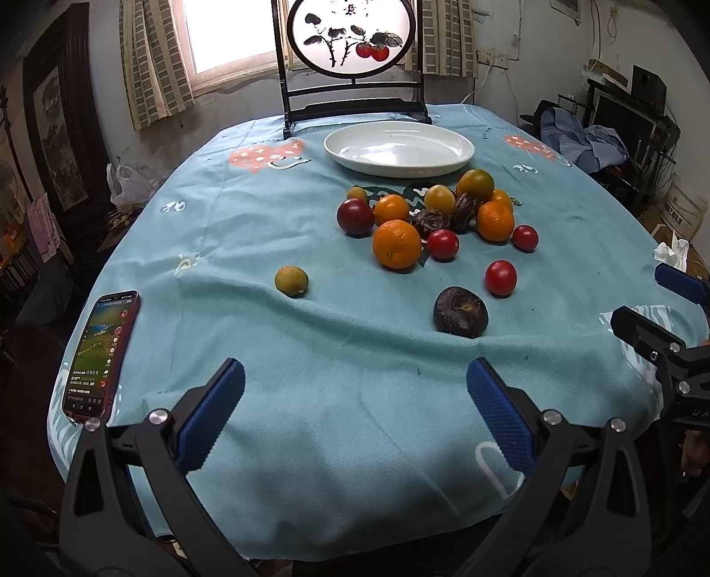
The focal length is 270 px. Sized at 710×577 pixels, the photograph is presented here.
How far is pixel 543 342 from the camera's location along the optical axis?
0.155 m

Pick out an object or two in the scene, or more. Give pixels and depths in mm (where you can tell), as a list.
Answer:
- dark wrinkled fruit [460,312]: 190 mm
- phone [102,351]
- empty white plate [400,149]: 455 mm
- small green-yellow fruit [291,281]: 227 mm
- red tomato [500,278]: 211 mm

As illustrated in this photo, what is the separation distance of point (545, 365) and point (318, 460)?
0.530 ft

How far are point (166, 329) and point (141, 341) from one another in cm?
3.4

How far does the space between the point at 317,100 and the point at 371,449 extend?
1333 millimetres

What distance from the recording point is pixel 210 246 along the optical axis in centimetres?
29.6

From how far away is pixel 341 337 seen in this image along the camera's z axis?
20.2cm

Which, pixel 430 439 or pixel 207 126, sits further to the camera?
pixel 207 126

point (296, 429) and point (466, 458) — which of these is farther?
point (296, 429)

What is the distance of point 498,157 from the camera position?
1.371 ft

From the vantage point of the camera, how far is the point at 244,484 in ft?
0.399

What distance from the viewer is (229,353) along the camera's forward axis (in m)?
0.198

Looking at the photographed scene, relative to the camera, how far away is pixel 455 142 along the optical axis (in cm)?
44.0

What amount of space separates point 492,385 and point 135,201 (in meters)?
1.377

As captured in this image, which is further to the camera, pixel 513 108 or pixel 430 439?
pixel 513 108

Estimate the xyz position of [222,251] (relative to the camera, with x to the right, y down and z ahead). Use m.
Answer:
(-0.152, -0.034, 0.287)

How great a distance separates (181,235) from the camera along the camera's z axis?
31.8 cm

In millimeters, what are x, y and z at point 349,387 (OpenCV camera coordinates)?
(-4, 71, 172)
